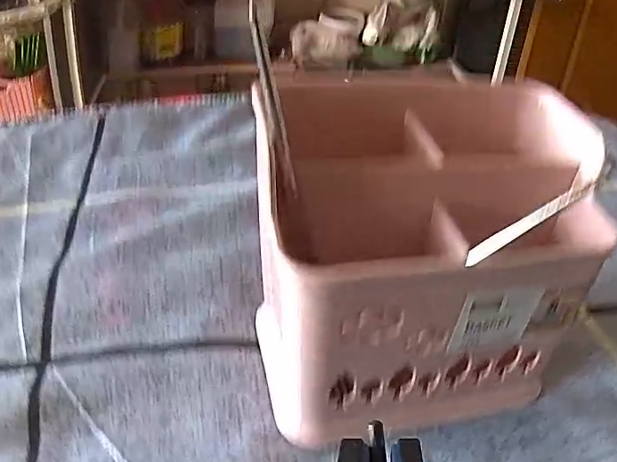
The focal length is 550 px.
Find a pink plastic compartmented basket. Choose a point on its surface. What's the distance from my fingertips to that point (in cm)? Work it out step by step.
Where the fingertips would meet: at (382, 456), depth ≈ 13.1 cm
Pink plastic compartmented basket: at (377, 322), depth ≈ 21.1 cm
Forward = object depth - fingertip depth = 21.1 - 13.1 = 8.0 cm
Right of the fingertips ≈ -0.2 cm
Down from the fingertips ≈ -3.1 cm
Total distance = √(forward² + right² + down²) = √(8.0² + (-0.2)² + (-3.1)²) = 8.6 cm
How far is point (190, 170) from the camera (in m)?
0.399
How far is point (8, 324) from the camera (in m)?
0.272
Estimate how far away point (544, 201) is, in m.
0.249
